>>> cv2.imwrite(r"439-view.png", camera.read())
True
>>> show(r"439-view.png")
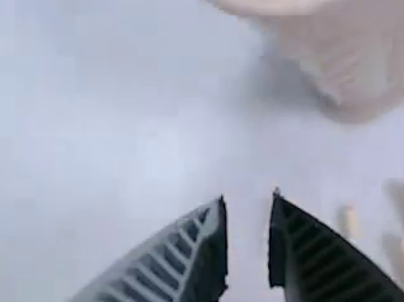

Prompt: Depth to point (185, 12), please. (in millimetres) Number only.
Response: 261

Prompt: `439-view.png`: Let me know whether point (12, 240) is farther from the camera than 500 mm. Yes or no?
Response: no

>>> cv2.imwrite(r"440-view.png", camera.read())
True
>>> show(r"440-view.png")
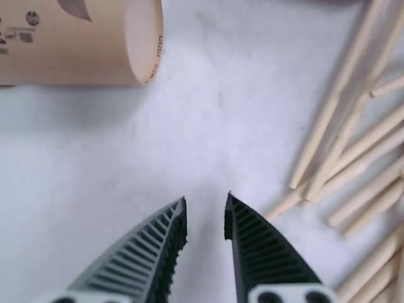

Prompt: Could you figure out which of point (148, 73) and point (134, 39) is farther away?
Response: point (148, 73)

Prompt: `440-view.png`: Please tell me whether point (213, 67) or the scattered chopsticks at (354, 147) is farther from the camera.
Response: point (213, 67)

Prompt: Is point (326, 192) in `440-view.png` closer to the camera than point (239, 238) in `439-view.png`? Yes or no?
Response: yes

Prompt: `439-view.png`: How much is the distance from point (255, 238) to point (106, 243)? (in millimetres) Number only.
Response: 71

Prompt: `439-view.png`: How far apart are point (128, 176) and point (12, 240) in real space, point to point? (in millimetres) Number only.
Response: 69

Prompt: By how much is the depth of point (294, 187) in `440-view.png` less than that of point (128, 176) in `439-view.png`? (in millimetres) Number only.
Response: 131

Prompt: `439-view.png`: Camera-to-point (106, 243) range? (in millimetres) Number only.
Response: 275

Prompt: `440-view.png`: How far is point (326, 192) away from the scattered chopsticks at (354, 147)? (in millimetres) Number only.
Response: 25

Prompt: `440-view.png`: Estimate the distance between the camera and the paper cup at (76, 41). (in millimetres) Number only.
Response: 117

